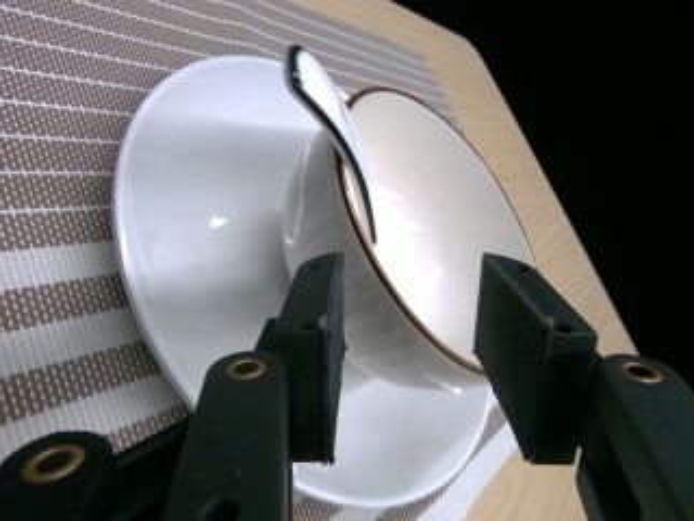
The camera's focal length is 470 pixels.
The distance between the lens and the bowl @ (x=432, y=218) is 214 millimetres.
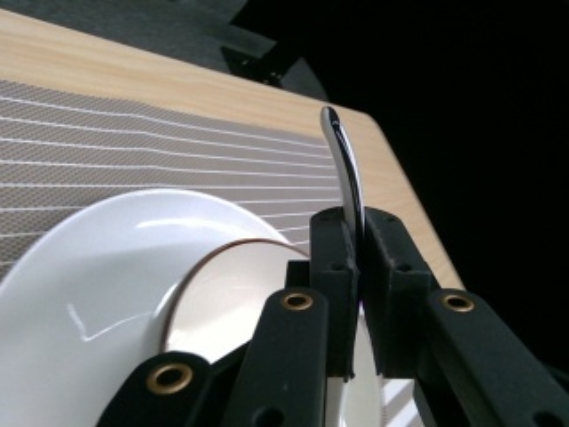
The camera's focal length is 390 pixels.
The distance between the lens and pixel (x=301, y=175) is 358 millimetres.
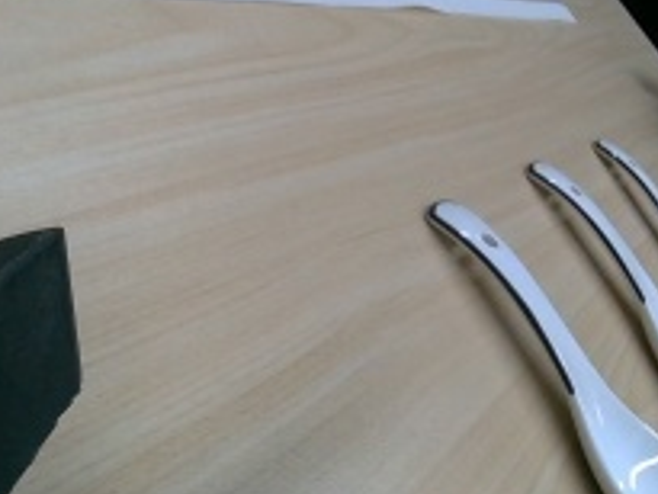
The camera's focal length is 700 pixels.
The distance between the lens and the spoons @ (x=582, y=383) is 204 millimetres.
